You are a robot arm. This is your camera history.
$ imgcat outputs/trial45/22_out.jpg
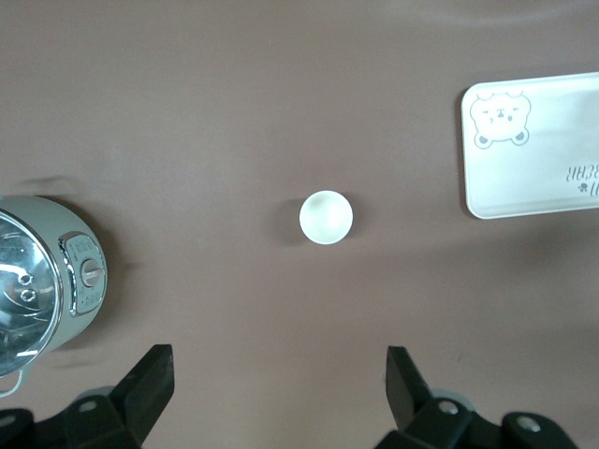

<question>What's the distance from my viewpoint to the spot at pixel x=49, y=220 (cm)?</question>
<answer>~51.2 cm</answer>
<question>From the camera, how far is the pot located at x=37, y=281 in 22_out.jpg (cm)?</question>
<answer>~51.4 cm</answer>
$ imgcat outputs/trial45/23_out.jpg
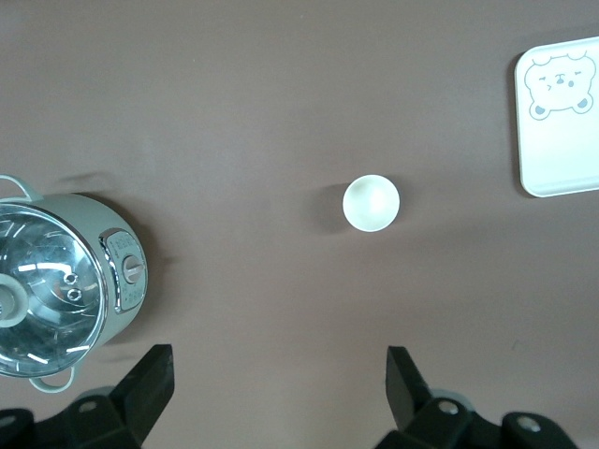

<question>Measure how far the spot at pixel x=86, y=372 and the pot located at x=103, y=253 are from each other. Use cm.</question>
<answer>~29.2 cm</answer>
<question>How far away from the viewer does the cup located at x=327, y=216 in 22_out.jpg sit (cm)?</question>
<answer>~55.8 cm</answer>
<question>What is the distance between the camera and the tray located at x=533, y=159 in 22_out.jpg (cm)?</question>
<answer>~60.7 cm</answer>
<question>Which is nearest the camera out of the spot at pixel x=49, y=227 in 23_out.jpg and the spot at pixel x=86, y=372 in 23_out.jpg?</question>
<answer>The spot at pixel x=49, y=227 in 23_out.jpg</answer>
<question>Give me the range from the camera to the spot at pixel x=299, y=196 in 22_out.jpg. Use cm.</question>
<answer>~60.4 cm</answer>
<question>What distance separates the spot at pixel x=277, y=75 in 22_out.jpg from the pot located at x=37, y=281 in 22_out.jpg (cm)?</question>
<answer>~47.2 cm</answer>
